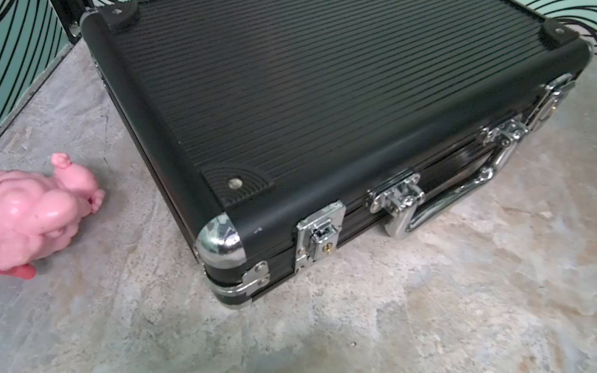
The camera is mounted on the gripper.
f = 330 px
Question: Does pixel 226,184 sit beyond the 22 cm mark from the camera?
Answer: No

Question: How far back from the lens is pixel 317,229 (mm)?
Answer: About 148 mm

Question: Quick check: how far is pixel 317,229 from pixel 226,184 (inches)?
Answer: About 1.7 in

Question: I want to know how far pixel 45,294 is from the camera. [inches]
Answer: About 6.9 in

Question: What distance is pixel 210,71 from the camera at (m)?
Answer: About 0.201 m

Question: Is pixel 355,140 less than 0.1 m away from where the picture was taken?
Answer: No

